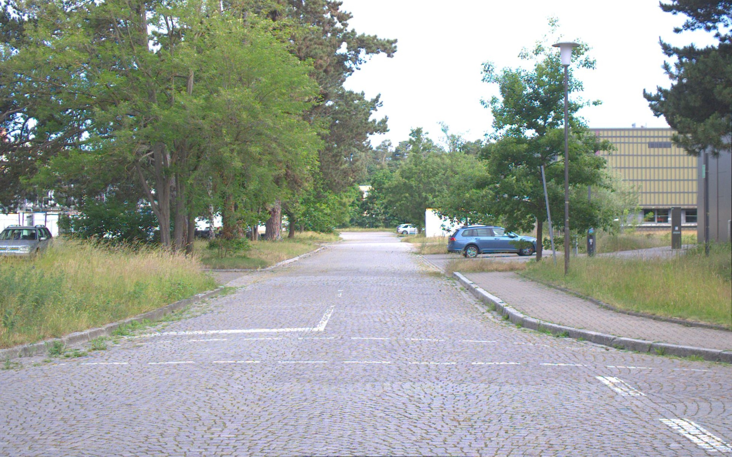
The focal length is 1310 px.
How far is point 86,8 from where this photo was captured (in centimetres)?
4485

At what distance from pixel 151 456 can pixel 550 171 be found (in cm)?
3340

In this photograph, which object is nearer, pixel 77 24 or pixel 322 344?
pixel 322 344

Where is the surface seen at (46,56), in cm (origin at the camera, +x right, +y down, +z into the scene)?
(-1033, -541, 4255)

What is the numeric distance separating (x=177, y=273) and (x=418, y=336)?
32.0 ft

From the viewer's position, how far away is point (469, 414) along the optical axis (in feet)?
33.7

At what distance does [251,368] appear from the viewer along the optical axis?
13.4 metres

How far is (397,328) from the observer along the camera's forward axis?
1863 centimetres

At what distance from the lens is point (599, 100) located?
4081 cm

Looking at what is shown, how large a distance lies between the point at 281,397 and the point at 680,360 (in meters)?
6.44

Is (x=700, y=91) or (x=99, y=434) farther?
(x=700, y=91)

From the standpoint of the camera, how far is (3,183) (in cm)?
5163

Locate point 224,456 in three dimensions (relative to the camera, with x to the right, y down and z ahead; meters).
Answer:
(-0.89, 1.47, 8.31)

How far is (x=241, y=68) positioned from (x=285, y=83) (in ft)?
5.40

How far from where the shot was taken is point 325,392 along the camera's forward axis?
11500 millimetres

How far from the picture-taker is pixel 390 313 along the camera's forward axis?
2155 cm

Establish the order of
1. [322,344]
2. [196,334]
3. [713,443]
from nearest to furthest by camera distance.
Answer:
1. [713,443]
2. [322,344]
3. [196,334]

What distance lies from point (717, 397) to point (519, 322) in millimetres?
9780

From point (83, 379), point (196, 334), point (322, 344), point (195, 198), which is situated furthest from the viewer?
point (195, 198)

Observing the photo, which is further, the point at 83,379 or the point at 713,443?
the point at 83,379

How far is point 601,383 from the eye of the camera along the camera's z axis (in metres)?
12.4

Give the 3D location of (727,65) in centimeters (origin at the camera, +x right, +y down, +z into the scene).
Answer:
(810, -351, 2908)

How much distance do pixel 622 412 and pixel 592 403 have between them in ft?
2.01
